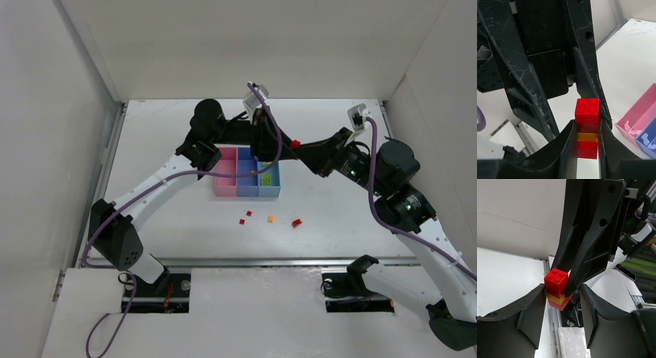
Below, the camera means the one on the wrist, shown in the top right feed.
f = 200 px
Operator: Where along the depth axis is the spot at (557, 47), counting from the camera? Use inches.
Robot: It's 7.6 inches away.
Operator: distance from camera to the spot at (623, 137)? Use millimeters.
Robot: I'd say 559 millimeters.
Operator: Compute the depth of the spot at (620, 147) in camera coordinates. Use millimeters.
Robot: Roughly 86 millimeters.
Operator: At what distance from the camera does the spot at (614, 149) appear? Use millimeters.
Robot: Its depth is about 85 millimeters.
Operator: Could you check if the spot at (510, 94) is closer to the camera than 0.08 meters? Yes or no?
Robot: No
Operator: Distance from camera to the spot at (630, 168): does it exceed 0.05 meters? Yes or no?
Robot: No
